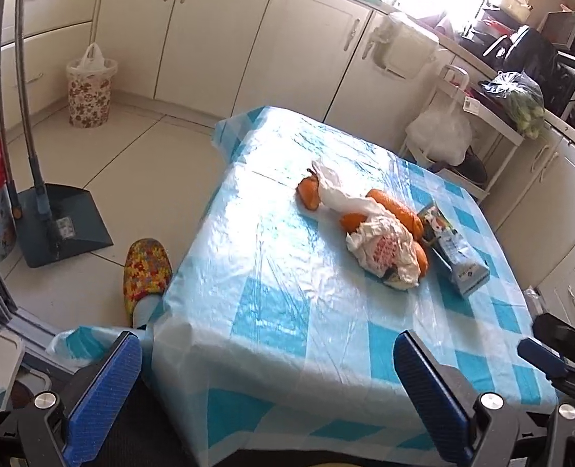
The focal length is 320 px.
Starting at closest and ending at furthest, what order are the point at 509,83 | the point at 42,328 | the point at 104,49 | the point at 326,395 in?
the point at 326,395
the point at 42,328
the point at 509,83
the point at 104,49

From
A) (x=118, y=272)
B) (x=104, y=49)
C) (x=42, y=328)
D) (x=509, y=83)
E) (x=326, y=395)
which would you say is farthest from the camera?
(x=104, y=49)

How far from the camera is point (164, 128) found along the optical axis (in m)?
1.221

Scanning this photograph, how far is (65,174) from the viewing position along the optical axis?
2.744 feet

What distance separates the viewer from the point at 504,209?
1.030 metres

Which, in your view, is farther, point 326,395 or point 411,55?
point 411,55

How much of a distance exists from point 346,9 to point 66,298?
49.72 inches

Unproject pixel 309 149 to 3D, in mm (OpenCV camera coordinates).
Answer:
(34, -129, 475)

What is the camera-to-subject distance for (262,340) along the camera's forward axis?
0.208 m

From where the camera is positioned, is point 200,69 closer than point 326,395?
No

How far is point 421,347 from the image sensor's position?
3.81 inches

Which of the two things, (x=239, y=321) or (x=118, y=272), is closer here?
(x=239, y=321)

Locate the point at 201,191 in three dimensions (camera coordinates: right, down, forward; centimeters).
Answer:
(-28.6, -14.0, 101.9)

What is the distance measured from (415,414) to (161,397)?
0.207 meters

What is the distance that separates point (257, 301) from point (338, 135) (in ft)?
1.398

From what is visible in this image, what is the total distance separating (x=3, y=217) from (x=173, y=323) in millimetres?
660

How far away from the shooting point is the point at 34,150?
0.499 metres

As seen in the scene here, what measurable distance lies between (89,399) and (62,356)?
11.63 inches

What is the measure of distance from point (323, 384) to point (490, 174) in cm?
125.3

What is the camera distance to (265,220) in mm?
310

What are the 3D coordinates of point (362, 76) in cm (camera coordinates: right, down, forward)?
(29.5, -60.8, 109.2)

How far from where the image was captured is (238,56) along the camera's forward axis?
3.603 ft

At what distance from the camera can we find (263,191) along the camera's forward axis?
346mm
